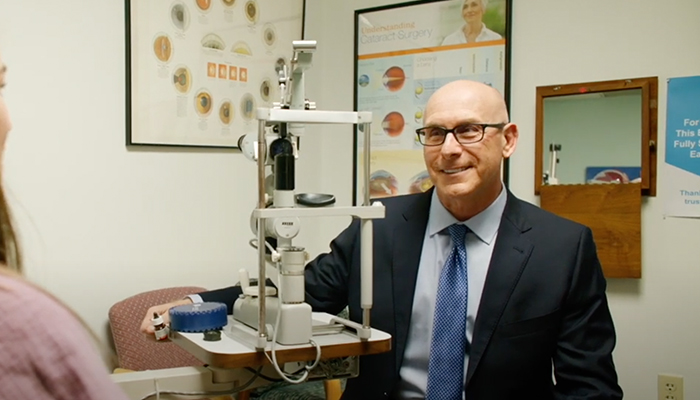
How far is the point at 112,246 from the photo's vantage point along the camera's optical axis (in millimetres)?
2361

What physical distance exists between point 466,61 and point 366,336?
6.31ft

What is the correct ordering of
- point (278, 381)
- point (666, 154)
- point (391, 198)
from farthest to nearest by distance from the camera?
point (666, 154) > point (391, 198) > point (278, 381)

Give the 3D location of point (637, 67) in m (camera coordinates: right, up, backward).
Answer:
(1.13, 0.52, -2.54)

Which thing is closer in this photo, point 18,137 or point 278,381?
point 278,381

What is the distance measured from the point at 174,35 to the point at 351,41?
1.05 meters

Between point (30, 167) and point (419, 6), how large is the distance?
6.14ft

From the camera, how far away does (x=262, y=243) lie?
4.13ft

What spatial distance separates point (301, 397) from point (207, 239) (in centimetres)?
79

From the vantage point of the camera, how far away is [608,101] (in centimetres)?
259

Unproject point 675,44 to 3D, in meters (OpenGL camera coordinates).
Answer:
(1.25, 0.60, -2.47)

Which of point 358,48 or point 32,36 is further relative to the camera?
point 358,48

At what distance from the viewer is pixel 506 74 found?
282cm

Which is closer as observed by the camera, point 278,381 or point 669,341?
point 278,381

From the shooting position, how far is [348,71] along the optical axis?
3.33 meters

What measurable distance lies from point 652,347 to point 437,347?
4.44 ft

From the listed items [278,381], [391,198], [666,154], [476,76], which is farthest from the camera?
[476,76]

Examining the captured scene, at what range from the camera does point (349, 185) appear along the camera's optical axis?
3.35 m

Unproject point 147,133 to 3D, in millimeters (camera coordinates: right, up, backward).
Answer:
(-776, 255, -2473)

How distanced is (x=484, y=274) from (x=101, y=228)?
4.60 feet

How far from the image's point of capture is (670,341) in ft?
8.16

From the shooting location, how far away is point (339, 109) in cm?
335

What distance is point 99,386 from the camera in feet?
1.77
